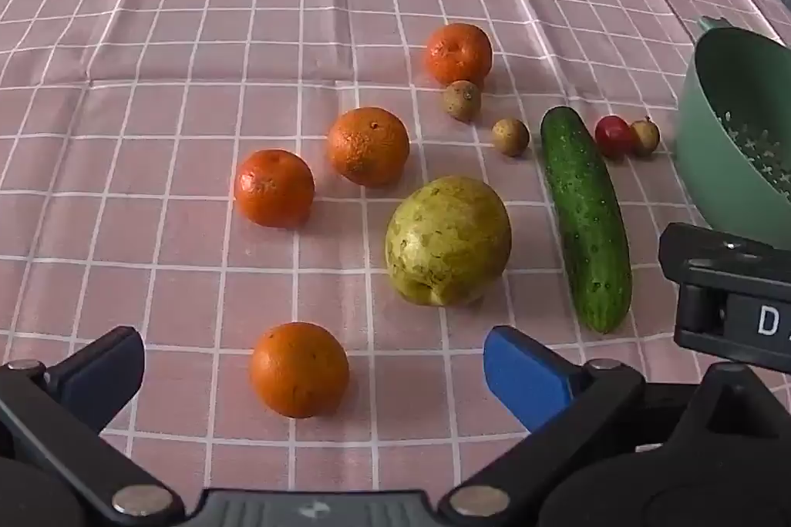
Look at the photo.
Between the orange seen at (299, 364) and the green cucumber seen at (590, 226), the one closer to the camera is the orange.
The yellow-green fruit seen at (449, 236) is roughly 6.1 centimeters across.
To grasp the orange seen at (299, 364), the gripper must open about 4.4 centimeters.
The yellow-green fruit seen at (449, 236) appears at a camera distance of 25.6 centimeters.
